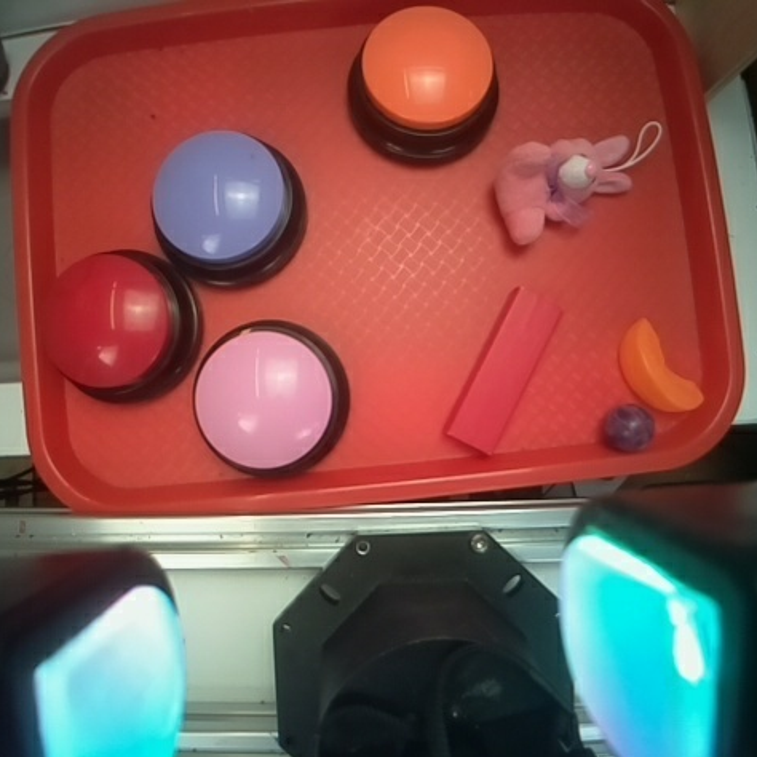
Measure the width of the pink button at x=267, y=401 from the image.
About 78 mm
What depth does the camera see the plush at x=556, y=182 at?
About 279 mm
